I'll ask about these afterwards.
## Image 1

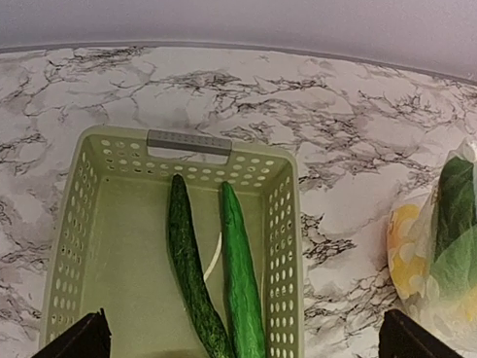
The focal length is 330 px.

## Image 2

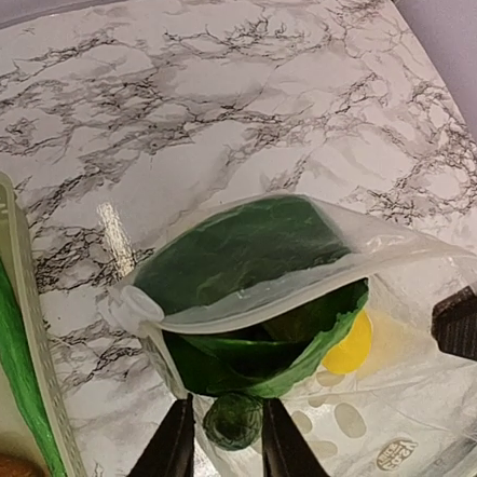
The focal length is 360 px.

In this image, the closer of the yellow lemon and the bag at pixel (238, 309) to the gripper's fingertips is the bag.
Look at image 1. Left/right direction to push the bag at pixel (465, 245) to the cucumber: left.
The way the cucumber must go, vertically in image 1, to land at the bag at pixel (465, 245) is up.
